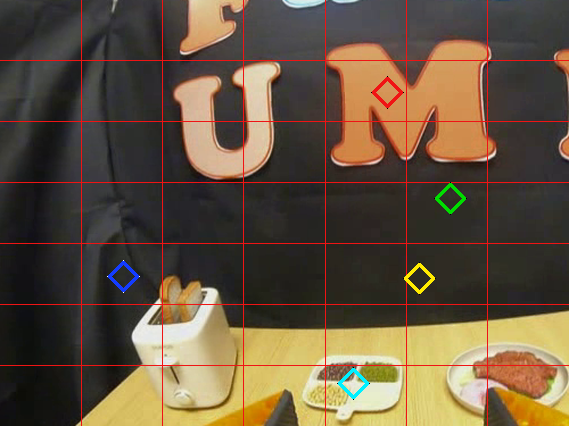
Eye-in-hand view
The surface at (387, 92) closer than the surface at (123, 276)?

Yep.

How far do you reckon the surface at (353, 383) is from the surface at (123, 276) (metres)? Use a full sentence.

The segment joining the surface at (353, 383) and the surface at (123, 276) has a length of 0.769 metres.

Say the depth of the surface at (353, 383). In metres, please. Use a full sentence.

Relative to the camera, the surface at (353, 383) sits at a depth of 0.530 metres.

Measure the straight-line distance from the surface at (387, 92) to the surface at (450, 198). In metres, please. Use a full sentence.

The surface at (450, 198) lies at a distance from the surface at (387, 92) of about 0.300 metres.

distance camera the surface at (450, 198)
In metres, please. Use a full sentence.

The distance between the lens and the surface at (450, 198) is 0.741 metres.

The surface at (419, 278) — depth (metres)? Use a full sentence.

Seen from the camera, the surface at (419, 278) lies at a depth of 0.786 metres.

